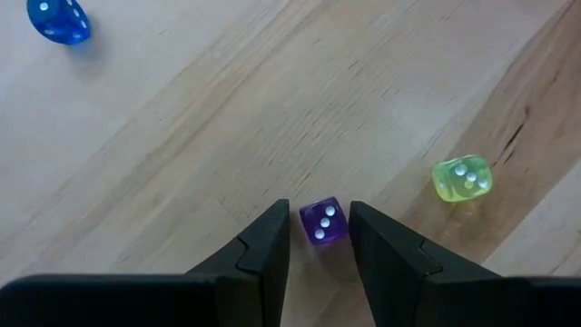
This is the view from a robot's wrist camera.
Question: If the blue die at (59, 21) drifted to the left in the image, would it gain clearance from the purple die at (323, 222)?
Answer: Yes.

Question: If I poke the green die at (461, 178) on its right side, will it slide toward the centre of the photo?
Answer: Yes.

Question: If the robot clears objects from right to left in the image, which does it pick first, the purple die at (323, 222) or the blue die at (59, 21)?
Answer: The purple die.

